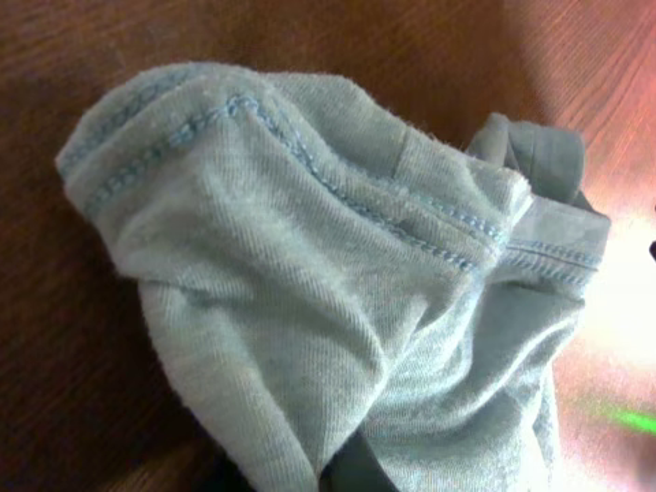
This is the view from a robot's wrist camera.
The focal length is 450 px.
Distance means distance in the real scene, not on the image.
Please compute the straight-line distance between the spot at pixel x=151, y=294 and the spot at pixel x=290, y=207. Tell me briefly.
I'd say 2.7 cm.
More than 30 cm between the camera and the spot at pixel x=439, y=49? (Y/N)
N
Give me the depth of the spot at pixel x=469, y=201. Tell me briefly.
The camera is 9.1 cm from the spot at pixel x=469, y=201.
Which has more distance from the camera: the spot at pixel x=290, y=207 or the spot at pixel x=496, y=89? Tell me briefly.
The spot at pixel x=496, y=89 is further away.
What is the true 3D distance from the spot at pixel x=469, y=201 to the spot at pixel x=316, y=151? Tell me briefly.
Approximately 3.4 cm.
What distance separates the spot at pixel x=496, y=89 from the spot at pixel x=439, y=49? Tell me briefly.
approx 3.7 cm
